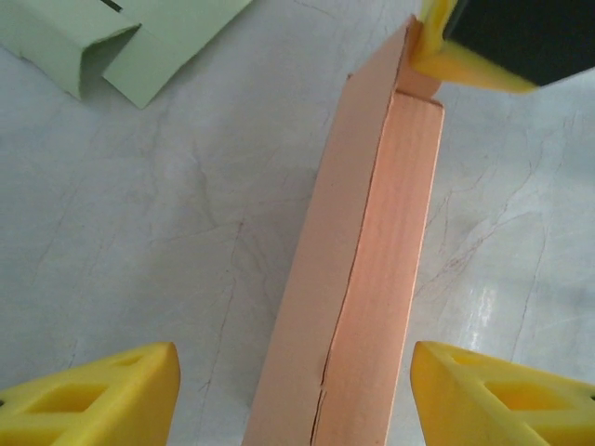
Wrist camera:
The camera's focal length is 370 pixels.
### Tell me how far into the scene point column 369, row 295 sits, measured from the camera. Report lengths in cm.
11.9 centimetres.

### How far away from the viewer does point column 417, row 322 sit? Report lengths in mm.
223 millimetres.

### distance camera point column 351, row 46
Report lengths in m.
0.279 metres.

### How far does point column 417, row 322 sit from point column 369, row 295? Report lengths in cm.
12.2 centimetres.

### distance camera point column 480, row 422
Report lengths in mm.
62 millimetres.

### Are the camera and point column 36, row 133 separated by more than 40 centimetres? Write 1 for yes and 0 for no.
0

